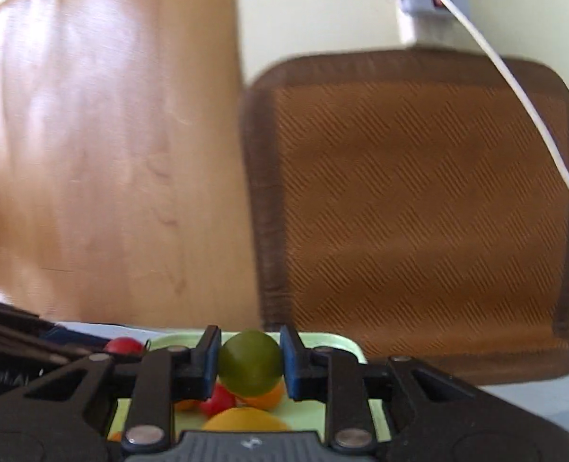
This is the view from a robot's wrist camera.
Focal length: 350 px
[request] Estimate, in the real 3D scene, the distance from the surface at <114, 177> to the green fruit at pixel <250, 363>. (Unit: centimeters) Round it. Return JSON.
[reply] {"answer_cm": 36}
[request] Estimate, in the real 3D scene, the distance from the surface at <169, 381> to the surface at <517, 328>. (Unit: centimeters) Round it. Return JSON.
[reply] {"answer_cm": 39}
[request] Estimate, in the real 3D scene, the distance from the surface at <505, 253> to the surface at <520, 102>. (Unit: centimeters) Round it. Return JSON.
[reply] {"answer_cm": 15}
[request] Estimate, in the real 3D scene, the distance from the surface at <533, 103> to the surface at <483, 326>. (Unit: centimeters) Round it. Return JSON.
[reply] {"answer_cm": 24}
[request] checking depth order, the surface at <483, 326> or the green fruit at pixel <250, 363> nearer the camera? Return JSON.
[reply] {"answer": "green fruit at pixel <250, 363>"}
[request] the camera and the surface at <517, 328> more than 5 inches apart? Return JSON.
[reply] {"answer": true}
